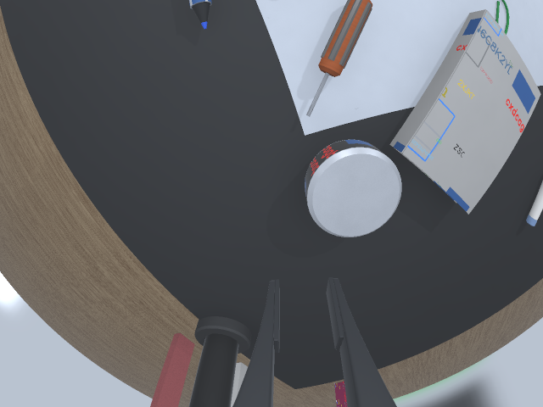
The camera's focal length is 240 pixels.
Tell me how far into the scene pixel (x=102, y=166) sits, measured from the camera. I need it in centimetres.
22.7
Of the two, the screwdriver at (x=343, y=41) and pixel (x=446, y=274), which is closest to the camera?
screwdriver at (x=343, y=41)
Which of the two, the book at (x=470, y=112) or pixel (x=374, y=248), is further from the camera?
pixel (x=374, y=248)
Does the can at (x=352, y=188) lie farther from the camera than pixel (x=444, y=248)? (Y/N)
N
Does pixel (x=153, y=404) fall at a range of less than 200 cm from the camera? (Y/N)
Y
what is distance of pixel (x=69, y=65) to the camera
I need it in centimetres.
17.1
